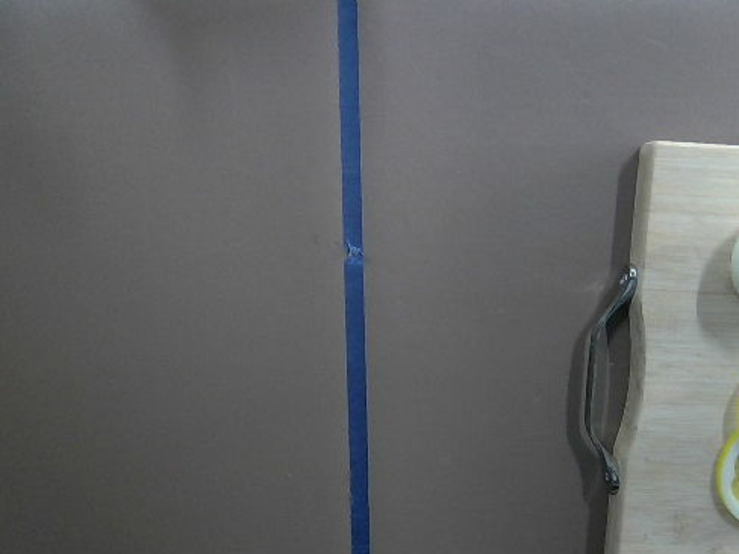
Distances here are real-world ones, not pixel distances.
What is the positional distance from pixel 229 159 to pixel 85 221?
0.08 meters

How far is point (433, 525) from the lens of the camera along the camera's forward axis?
37.5cm

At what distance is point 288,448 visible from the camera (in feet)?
1.22

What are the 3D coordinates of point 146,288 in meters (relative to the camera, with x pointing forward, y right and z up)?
(0.363, -0.114, -0.006)

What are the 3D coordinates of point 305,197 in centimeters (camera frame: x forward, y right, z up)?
(35.9, -3.3, 4.0)

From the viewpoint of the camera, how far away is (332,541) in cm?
37.5

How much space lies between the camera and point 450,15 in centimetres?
35.1

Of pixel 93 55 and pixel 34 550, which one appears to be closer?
pixel 93 55

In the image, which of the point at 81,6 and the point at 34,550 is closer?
the point at 81,6

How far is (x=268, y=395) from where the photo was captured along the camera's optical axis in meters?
0.37

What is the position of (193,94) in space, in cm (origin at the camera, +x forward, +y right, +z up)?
(35.4, -8.8, 9.1)

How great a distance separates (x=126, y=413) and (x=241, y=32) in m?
0.20

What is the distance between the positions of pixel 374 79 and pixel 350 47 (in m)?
0.02

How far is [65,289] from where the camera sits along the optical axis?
1.190 feet

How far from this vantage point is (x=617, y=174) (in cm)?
35.8

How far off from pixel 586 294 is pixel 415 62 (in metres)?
0.15

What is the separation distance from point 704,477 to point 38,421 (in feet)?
1.13

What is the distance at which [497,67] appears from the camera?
0.35 metres

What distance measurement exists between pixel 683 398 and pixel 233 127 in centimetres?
26.6

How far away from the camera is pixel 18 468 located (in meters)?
0.37
